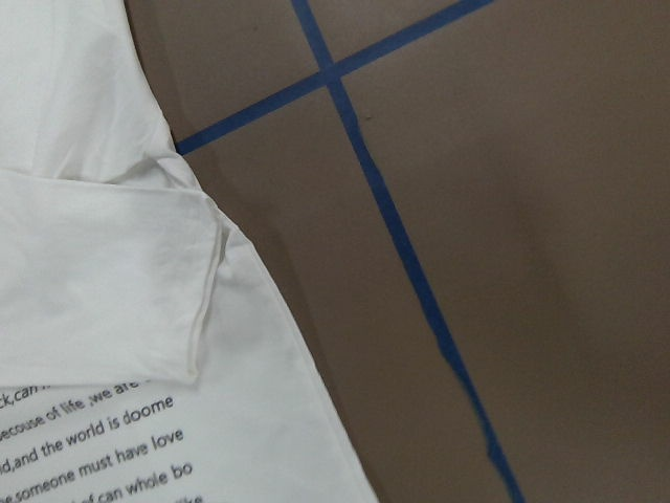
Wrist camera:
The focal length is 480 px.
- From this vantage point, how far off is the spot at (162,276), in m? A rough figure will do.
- 0.32 m
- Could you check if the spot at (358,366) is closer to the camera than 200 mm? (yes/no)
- No
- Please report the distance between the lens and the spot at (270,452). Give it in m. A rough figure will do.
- 0.31 m
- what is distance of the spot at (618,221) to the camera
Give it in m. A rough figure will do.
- 0.28 m
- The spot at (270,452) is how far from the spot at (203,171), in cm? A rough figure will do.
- 19 cm
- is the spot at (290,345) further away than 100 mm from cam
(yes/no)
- Yes
